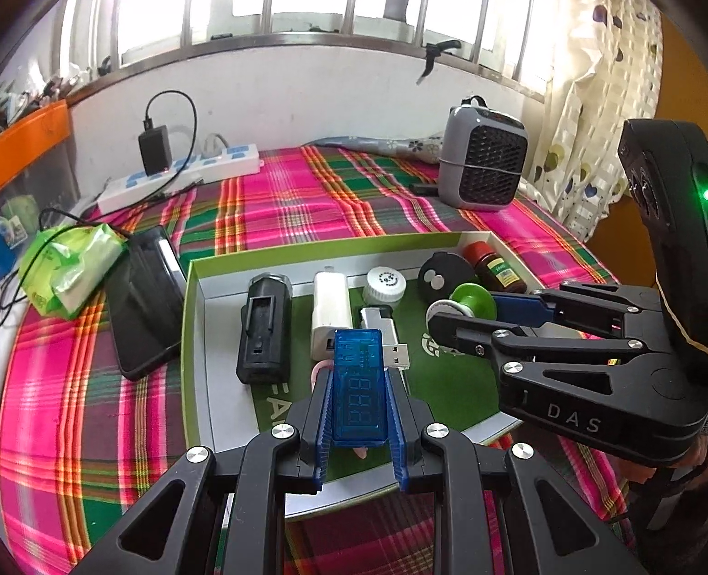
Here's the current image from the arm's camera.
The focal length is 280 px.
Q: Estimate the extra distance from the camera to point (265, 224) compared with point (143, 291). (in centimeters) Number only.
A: 8.2
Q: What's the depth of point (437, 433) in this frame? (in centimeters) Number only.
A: 7.4
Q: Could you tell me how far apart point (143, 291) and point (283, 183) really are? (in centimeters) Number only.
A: 22.4
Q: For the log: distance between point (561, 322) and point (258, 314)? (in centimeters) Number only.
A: 17.4
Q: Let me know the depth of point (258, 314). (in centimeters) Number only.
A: 14.9
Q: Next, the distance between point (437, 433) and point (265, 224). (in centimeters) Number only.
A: 24.0
